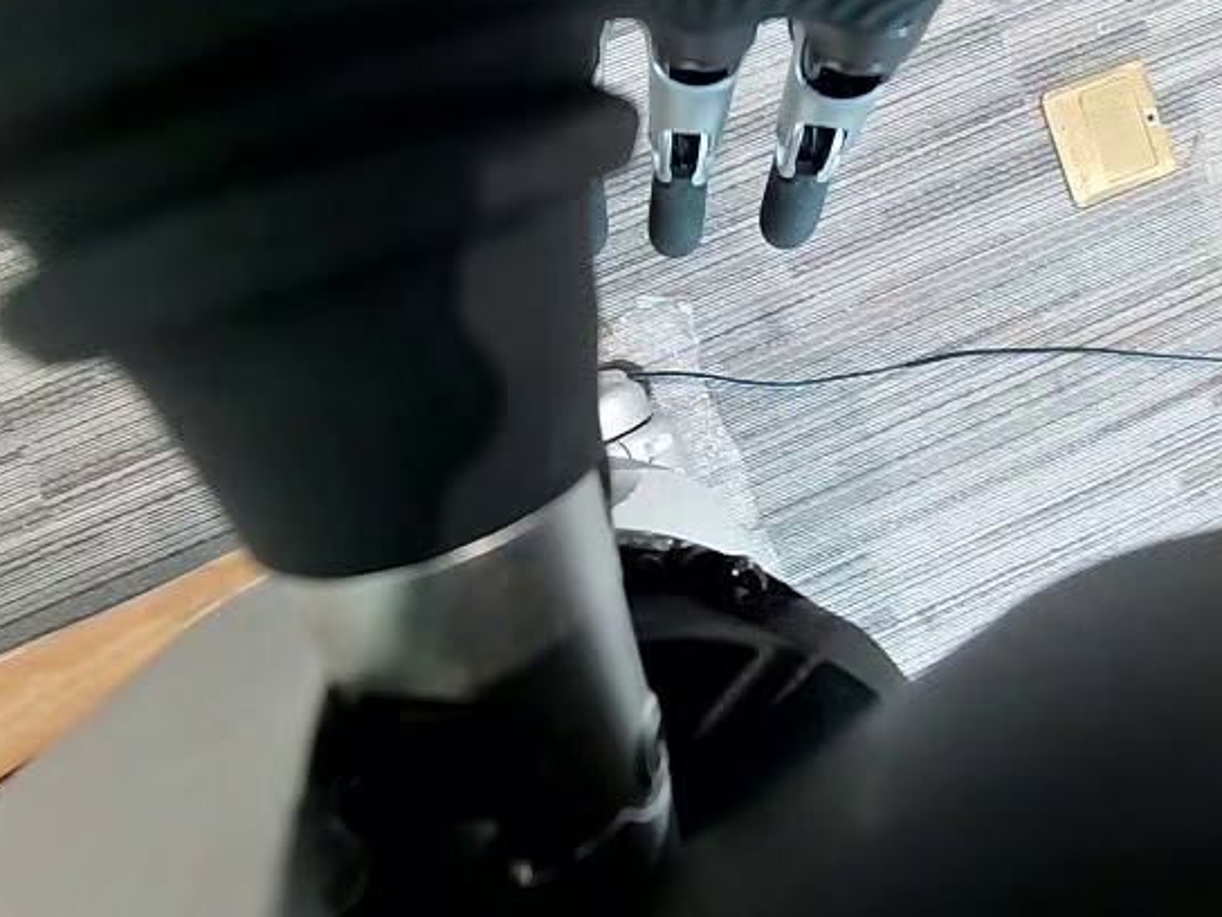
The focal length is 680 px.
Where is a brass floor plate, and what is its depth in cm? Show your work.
Location: (1104, 133)
Edge pixels: (1088, 77), (1128, 189)
Size in pixels = √((1128 − 1088)² + (189 − 77)²) = 119 px
Physical size ≈ 12.0 cm
Depth = focal length × physical size ÷ size in pixels = 680 × 12.0 ÷ 119 = 68.6 cm
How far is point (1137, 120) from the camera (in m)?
0.685
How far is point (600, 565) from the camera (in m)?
0.079
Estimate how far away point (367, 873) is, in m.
0.082
